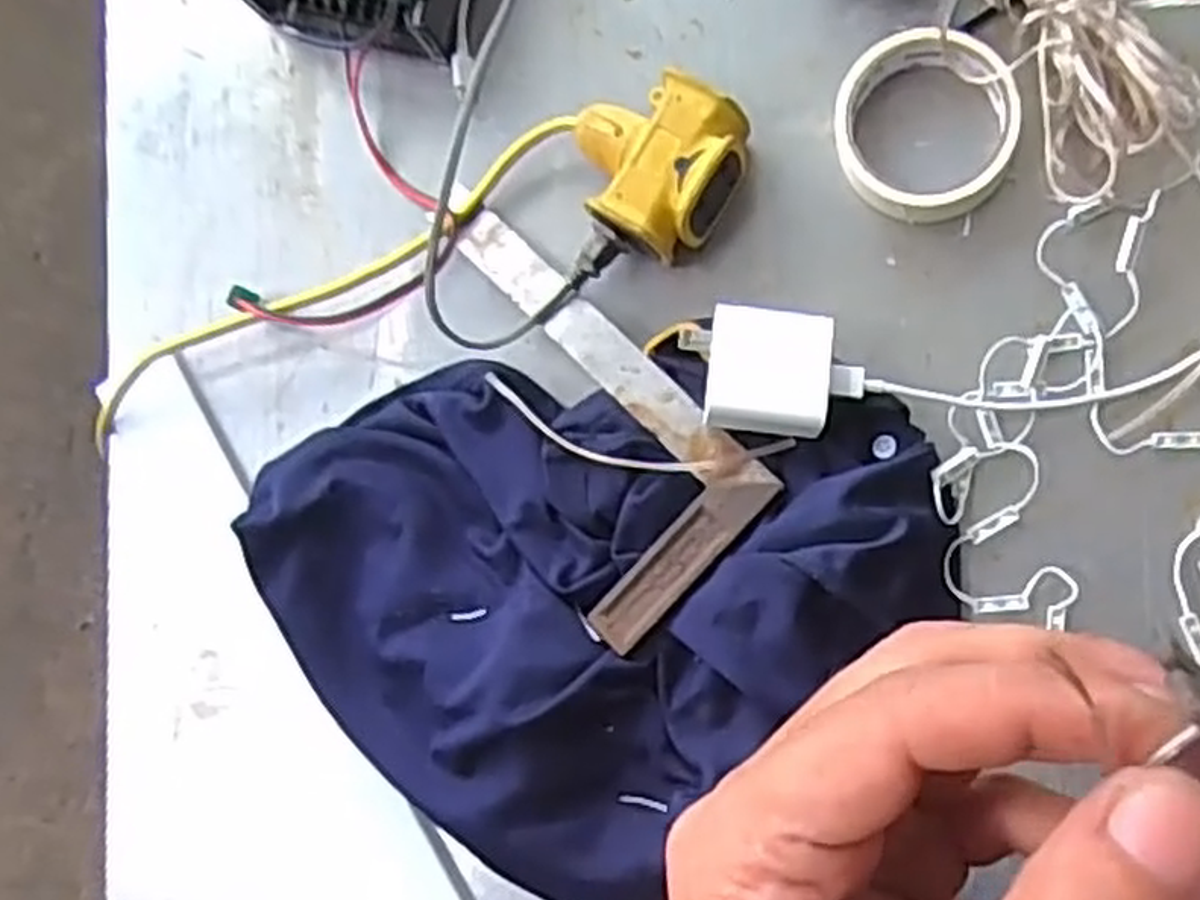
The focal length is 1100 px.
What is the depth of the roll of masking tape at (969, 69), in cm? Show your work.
Edges: (927, 26), (927, 225)
Physical size ~ 9.8 cm
Apparent size = 225 - 26 = 199 px
Depth = focal length * physical size / apparent size = 1100 * 9.8 / 199 = 54.2 cm
